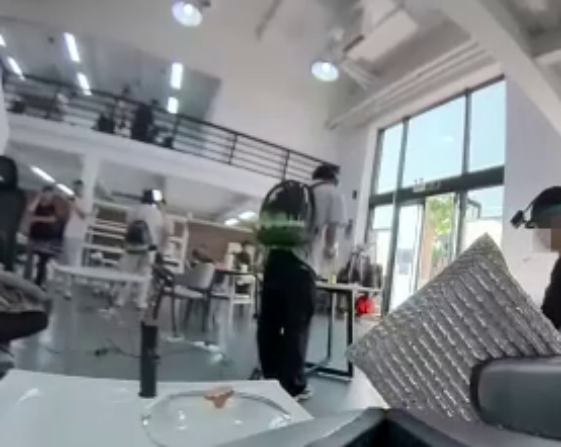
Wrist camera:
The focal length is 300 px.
Camera-to-point (489, 29) range?
(A) 11.3 feet (B) 4.4 feet (C) 7.1 feet (D) 18.2 feet
B
From the camera's viewpoint, is point (351, 106) closer in than point (377, 13)?
(A) Yes (B) No
B
Please report the distance between the lens and point (185, 51).
(A) 61.7 feet (B) 11.6 feet (C) 35.3 feet (D) 20.2 feet
D
is point (450, 183) nearer to camera compared to point (221, 126)
(A) Yes (B) No
A
need distance point (489, 29) to point (185, 51)
(A) 20.4 feet (B) 43.2 feet
A
Can you measure point (450, 183) to point (221, 126)?
(A) 15.4 feet (B) 9.4 feet
A
For the log: distance between point (282, 288) and point (351, 106)?
(A) 33.3 feet (B) 56.2 feet (C) 11.7 feet (D) 19.7 feet
D
